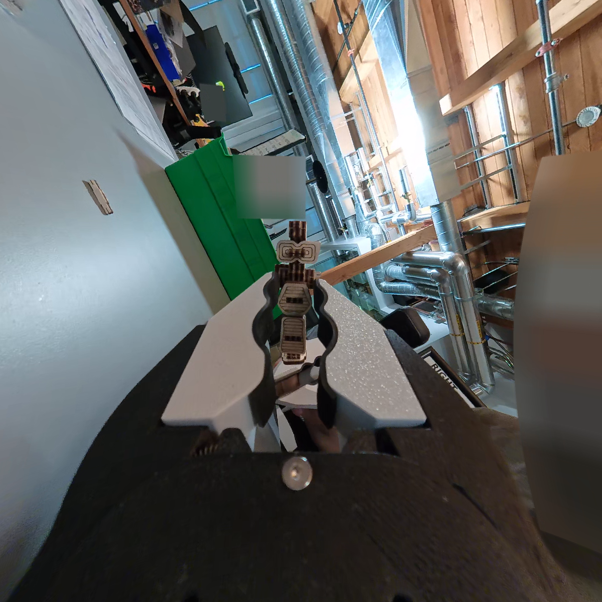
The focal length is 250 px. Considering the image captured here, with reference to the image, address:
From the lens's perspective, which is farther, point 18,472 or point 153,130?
point 153,130

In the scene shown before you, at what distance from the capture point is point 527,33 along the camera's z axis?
1.71 metres

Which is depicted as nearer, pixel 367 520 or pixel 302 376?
pixel 367 520

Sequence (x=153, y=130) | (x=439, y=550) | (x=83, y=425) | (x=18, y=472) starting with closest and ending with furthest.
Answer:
(x=439, y=550)
(x=18, y=472)
(x=83, y=425)
(x=153, y=130)

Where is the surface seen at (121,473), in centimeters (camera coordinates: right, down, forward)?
(-3.8, 3.7, 5.3)

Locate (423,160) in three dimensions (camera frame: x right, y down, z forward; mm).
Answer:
(1185, -1361, 2450)

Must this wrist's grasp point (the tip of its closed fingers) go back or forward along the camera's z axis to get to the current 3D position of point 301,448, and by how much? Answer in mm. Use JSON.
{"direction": "forward", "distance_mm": 169}

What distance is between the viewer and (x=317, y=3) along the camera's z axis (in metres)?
3.97

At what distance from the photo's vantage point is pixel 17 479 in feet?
0.21

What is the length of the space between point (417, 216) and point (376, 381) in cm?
358.3

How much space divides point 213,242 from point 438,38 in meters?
3.84

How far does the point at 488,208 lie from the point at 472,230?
0.54 metres

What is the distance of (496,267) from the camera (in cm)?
315.5

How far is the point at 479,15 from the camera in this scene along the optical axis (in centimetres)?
225.6

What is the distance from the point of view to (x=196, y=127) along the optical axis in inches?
111.15

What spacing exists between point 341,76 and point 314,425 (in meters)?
5.91

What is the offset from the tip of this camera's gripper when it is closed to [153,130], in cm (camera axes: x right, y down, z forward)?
(-24.4, -26.7, 26.4)

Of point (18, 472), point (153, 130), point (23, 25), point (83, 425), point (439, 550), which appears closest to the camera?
point (439, 550)

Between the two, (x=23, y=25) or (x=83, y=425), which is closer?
(x=83, y=425)

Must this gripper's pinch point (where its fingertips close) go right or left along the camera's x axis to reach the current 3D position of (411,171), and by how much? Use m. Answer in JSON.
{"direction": "right", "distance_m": 1.159}

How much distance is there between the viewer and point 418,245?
3.10 m

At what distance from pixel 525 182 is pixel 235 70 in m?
5.33

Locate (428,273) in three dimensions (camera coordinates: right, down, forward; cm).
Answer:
(145.3, -31.4, 288.7)

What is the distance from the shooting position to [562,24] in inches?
60.93

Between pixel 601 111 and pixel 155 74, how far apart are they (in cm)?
328.6

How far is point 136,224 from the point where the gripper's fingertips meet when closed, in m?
0.14

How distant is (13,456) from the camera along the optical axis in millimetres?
65
